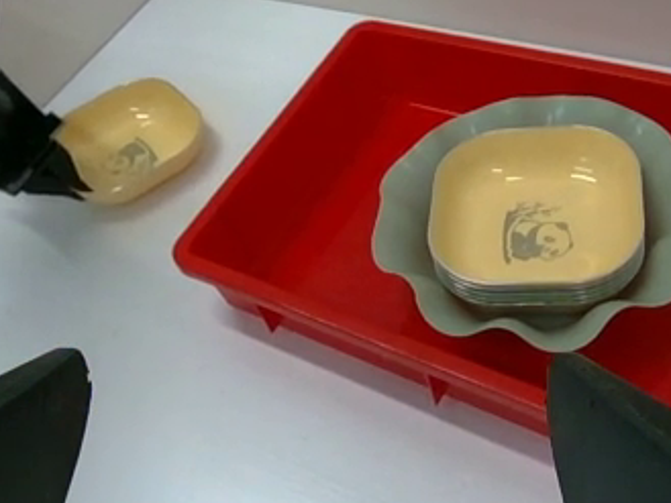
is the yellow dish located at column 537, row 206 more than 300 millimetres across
Nope
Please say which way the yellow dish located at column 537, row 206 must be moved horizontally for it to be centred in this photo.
Left
